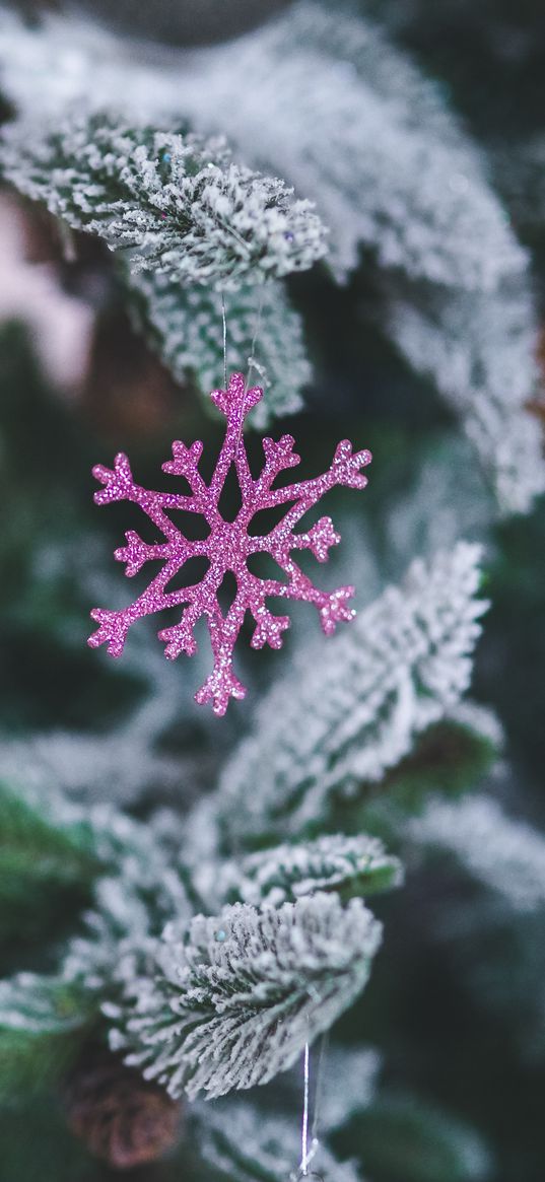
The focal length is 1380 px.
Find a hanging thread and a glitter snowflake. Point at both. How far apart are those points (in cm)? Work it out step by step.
Hanging thread: at (305, 1115), depth ≈ 38.9 cm
Glitter snowflake: at (228, 546), depth ≈ 40.8 cm
Difference across the image ≈ 16.3 cm
Depth difference = 40.8 - 38.9 = 1.9 cm
Straight-line distance = √(difference across the image² + depth difference²) = √(16.3² + 1.9²) = 16.4 cm
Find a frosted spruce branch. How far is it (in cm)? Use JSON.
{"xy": [355, 703], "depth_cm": 44.7}
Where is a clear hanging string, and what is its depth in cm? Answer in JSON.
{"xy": [255, 342], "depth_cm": 42.2}
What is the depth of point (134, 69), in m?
0.502
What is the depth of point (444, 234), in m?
0.449
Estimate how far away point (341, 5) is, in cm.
53.8
